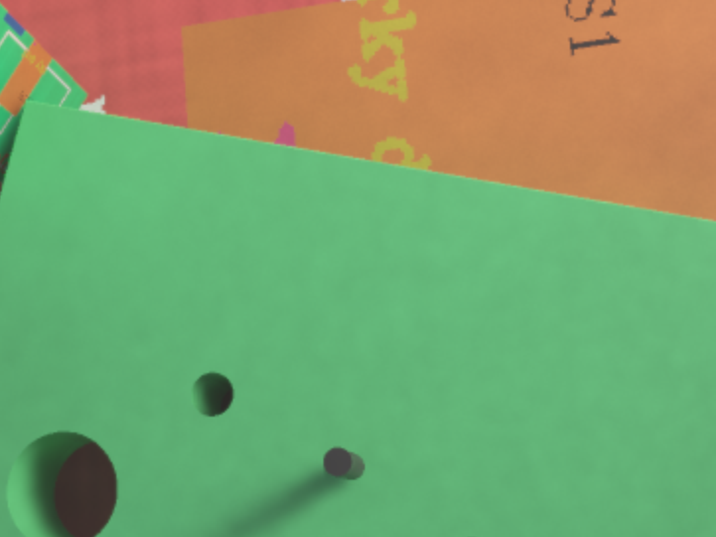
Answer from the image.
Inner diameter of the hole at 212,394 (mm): 10 mm
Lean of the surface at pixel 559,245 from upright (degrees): 90 deg
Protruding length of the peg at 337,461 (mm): 22 mm
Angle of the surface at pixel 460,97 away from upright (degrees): 90 deg
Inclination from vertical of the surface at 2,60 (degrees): 0 deg
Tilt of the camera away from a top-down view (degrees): 14 deg
